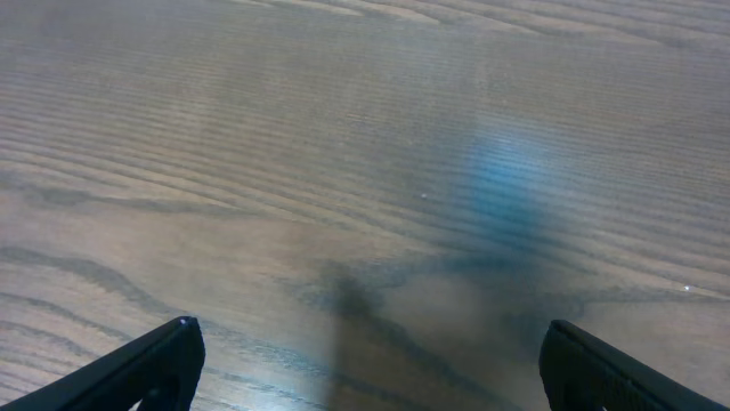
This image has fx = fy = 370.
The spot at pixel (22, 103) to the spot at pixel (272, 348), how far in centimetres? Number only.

27.4

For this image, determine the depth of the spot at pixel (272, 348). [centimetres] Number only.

19.0

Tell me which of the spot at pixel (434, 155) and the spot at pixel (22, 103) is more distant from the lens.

spot at pixel (22, 103)

